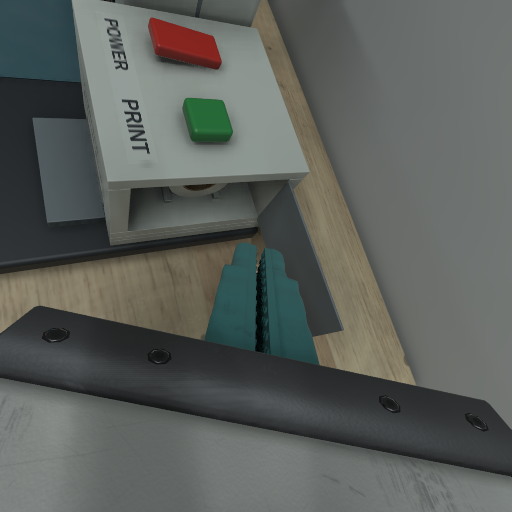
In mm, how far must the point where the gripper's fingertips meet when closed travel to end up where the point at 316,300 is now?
60

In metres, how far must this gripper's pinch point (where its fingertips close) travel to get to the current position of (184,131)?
0.092

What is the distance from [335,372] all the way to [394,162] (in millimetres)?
305

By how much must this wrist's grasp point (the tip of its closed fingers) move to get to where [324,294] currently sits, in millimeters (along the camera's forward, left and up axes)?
(25, -45, -20)

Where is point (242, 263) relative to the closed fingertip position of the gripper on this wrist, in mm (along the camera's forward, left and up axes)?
(-36, 6, 2)

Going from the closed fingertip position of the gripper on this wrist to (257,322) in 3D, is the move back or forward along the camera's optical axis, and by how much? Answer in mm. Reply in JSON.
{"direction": "back", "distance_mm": 52}

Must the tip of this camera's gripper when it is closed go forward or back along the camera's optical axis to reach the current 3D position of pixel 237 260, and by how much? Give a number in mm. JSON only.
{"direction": "back", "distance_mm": 32}

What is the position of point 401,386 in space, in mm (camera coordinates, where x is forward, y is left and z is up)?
(77, -35, -31)

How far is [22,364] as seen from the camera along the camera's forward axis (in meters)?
0.056

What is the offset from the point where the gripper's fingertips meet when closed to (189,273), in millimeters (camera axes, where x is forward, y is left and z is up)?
(100, 59, -10)

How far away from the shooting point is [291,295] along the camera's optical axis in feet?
0.431

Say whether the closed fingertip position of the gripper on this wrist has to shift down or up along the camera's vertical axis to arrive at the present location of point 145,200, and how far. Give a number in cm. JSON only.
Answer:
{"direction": "up", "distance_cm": 4.7}

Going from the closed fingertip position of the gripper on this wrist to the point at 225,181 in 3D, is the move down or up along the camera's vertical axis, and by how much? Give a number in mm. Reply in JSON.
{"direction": "up", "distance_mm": 52}

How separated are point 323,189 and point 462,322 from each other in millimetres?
198

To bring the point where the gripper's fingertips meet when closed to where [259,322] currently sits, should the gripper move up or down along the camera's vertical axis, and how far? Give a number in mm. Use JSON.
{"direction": "down", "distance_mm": 22}

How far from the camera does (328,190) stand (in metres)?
0.386

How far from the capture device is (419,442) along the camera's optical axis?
62mm

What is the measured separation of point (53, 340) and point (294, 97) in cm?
43.0

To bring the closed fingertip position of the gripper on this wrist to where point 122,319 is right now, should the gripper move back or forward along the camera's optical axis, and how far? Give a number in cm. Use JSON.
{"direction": "forward", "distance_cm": 6.7}

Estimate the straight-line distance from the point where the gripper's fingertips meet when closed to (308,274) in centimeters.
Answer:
5.3
